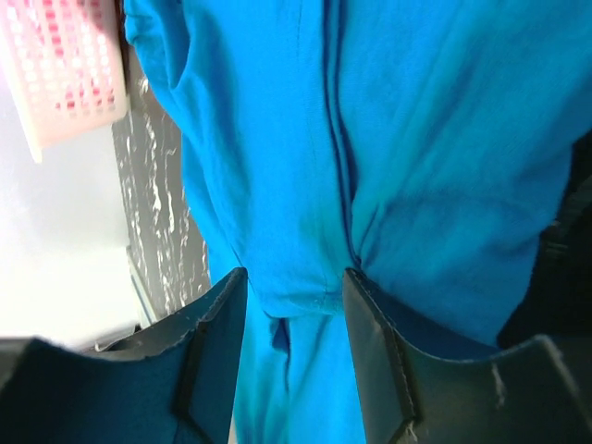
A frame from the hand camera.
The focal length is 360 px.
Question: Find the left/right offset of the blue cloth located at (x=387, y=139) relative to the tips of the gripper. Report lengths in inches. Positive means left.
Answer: -1.2

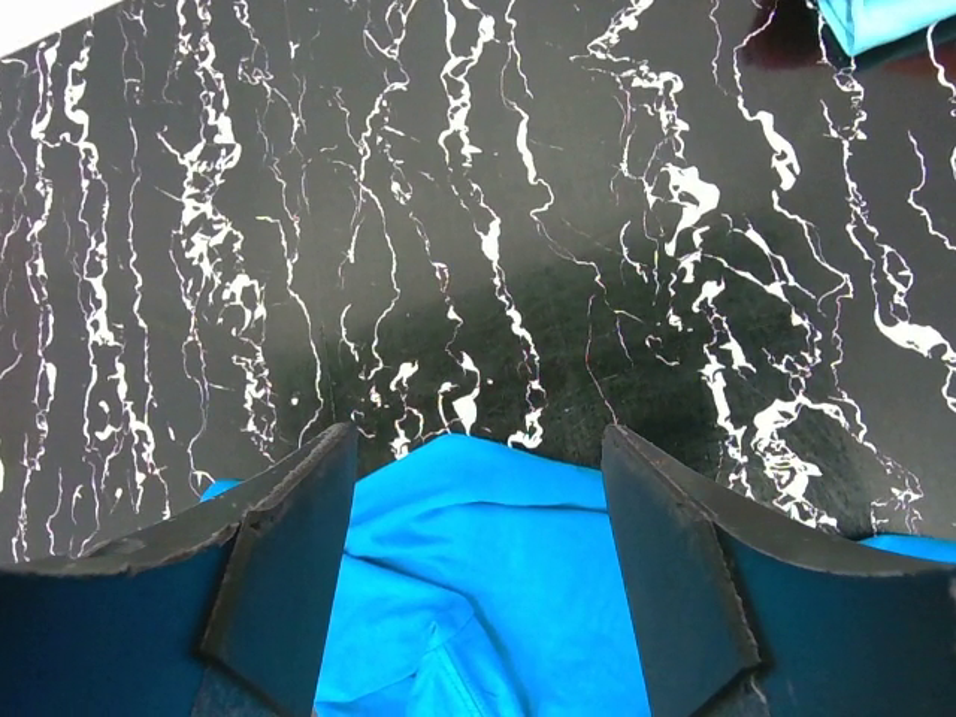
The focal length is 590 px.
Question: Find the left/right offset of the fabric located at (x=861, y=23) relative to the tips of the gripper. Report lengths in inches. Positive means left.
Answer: -8.4

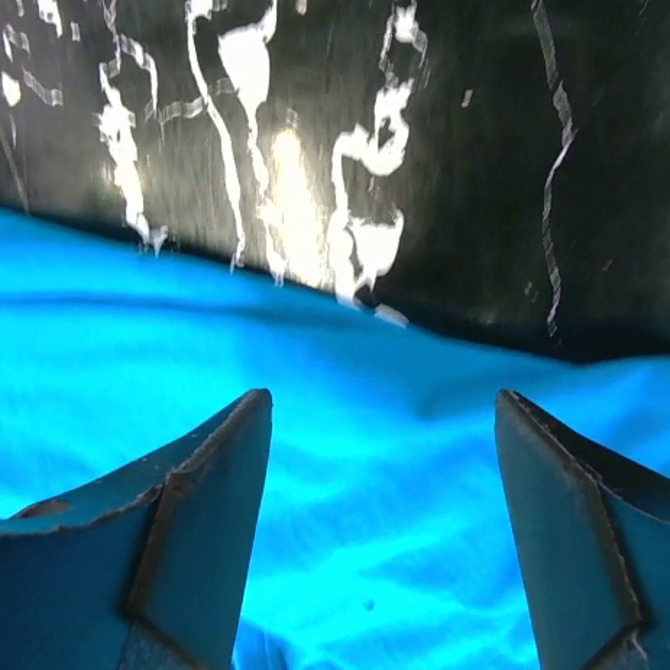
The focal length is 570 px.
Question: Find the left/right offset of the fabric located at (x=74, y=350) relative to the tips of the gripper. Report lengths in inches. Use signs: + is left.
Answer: +4.3

